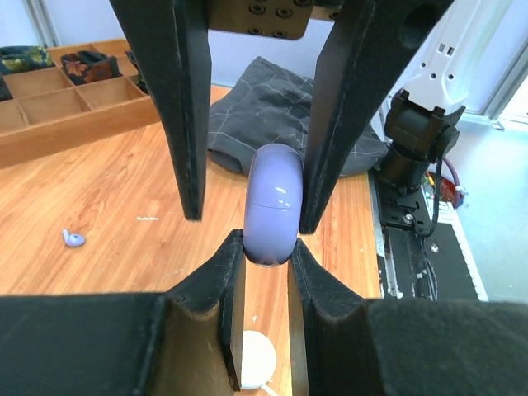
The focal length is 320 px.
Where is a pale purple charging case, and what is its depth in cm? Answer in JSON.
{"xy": [274, 197], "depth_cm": 11.0}
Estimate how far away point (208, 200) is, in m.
0.443
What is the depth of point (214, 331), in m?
0.056
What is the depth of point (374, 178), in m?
0.511
